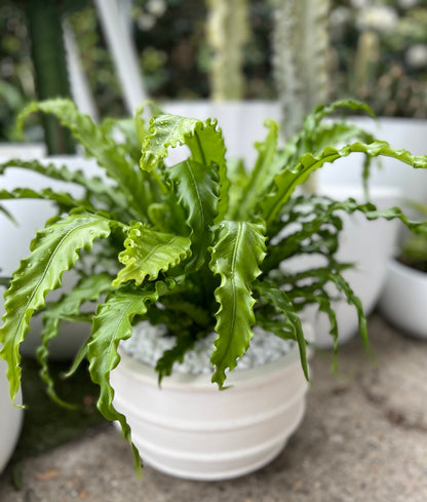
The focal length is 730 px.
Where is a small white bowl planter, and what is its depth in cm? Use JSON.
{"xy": [211, 416], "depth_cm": 86.6}
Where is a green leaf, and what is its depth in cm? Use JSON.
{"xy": [110, 341], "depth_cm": 74.1}
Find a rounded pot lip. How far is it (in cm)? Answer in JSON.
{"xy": [205, 377], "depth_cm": 86.2}
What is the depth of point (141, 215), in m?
0.927
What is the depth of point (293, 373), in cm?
90.7
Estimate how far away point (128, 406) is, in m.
0.892
